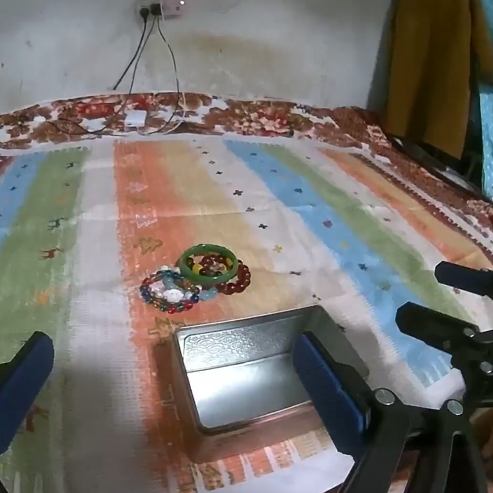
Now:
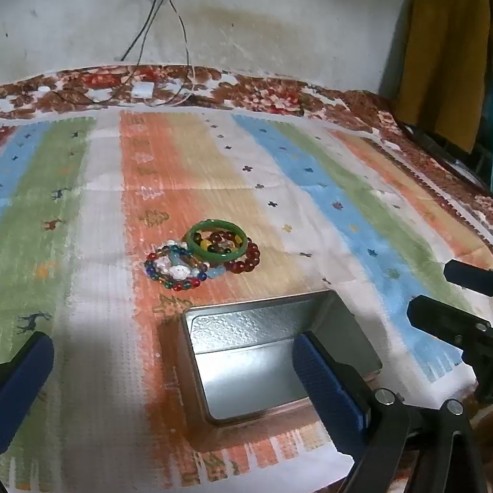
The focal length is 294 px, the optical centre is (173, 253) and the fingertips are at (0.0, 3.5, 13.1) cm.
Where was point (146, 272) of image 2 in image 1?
[141, 297]
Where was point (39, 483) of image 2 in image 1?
out of view
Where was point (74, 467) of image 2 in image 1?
[77, 481]
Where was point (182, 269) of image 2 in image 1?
[175, 293]
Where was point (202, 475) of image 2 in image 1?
[199, 484]
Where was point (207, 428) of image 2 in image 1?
[200, 438]
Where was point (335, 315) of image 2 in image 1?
[325, 328]
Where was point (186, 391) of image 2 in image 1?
[180, 405]
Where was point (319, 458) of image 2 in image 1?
[314, 466]
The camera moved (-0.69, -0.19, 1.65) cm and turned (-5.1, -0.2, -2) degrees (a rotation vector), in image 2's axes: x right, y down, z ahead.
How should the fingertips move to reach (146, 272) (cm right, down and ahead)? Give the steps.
In image 1: (141, 297)
Lens distortion: small
Without the rotation = (141, 297) rotated by (5.1, 0.2, 2) degrees = (141, 269)
Shift in x = 141 - 146 = -5 px, too small to triangulate
Depth: about 32.8 cm
Right of the camera = (x - centre x) * depth / focal length = (146 - 173) * 32.8 / 294 = -3.0 cm
Down from the camera = (y - centre y) * depth / focal length = (272 - 253) * 32.8 / 294 = 2.1 cm
From the fingertips = (right, down, depth) - fingertips = (-3.0, 2.1, 32.8) - (0.0, 3.5, 13.1) = (-3.0, -1.4, 19.7) cm
Between the fingers? no
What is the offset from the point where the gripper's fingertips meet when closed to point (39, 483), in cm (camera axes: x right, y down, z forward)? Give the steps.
In image 1: out of view, so can't triangulate
Depth: about 15.0 cm
Right of the camera: about -9.9 cm
Down from the camera: about 17.0 cm
From the fingertips = (right, down, depth) - fingertips = (-9.9, 17.0, 15.0) - (0.0, 3.5, 13.1) = (-9.9, 13.5, 1.9) cm
Between the fingers? no
